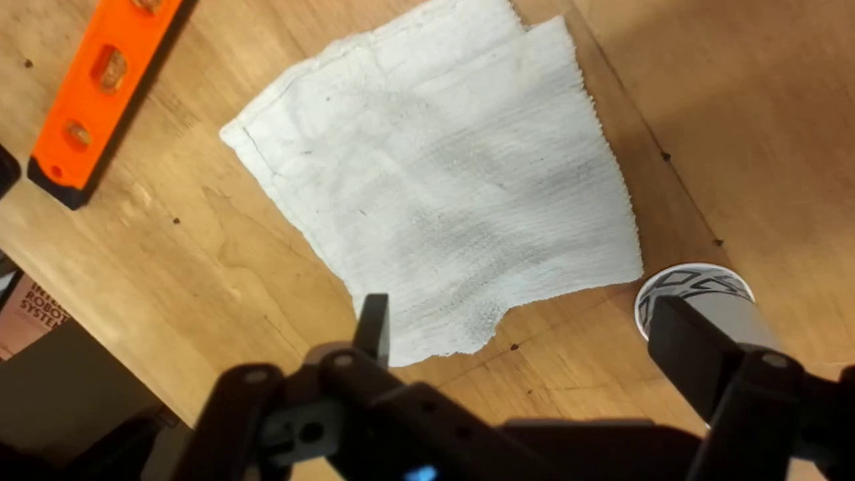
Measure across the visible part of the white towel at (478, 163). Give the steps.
Actual size ≈ 21.2 cm
Endpoints: (308, 240), (594, 111)
Apparent size = √((594 - 308)² + (240 - 111)²) = 314 px
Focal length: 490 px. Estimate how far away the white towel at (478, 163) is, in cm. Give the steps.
Depth = focal length × actual size / apparent size = 490 × 21.2 / 314 = 33.1 cm
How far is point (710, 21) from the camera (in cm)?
26.9
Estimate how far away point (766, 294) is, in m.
0.324
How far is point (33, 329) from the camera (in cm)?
88.1
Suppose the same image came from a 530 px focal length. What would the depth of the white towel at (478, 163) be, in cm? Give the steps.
Depth = focal length × actual size / apparent size = 530 × 21.2 / 314 = 35.8 cm
